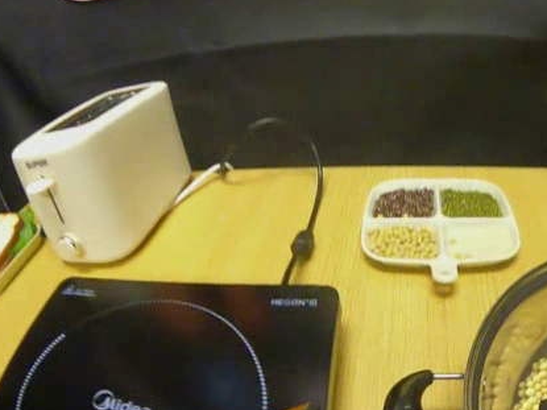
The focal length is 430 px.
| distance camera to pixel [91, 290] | 14 in. |
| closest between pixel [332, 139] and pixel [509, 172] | Pixel [509, 172]. |
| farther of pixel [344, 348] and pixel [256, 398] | Pixel [344, 348]. |
